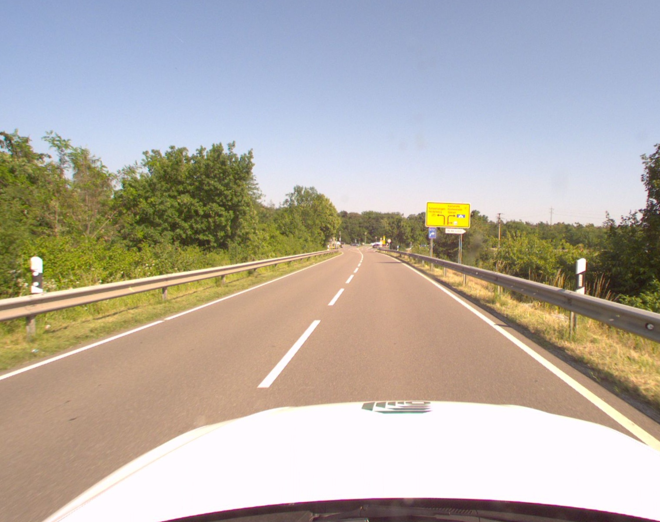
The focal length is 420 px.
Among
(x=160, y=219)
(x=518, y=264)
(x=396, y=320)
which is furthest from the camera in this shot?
(x=160, y=219)

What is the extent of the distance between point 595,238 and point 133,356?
49.1ft

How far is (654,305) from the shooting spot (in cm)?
844

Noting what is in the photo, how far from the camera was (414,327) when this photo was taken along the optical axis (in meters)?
7.46

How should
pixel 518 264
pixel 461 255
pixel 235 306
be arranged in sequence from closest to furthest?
pixel 235 306, pixel 518 264, pixel 461 255

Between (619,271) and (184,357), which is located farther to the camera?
(619,271)

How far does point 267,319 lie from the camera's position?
9111 mm

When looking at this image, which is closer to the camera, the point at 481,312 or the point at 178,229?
the point at 481,312

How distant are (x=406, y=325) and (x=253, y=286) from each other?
9.92 meters

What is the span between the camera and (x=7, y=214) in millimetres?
9832

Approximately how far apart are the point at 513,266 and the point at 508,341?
16.9 metres

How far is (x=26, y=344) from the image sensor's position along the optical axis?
7.10m

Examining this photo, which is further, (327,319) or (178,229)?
(178,229)

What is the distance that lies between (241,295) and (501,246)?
1485 cm

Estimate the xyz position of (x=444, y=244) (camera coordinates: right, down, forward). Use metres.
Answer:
(11.12, -1.56, 39.50)

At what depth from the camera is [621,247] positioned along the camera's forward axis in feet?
40.3

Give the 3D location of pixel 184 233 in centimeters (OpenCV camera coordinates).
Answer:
(-763, -150, 2401)

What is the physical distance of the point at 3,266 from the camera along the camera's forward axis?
9472mm

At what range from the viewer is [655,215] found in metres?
9.75

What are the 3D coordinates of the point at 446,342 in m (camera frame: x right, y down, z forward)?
(1.77, 1.20, 6.23)

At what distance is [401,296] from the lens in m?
11.9

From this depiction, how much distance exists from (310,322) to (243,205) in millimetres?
18828

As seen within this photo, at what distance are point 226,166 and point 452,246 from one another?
927 inches
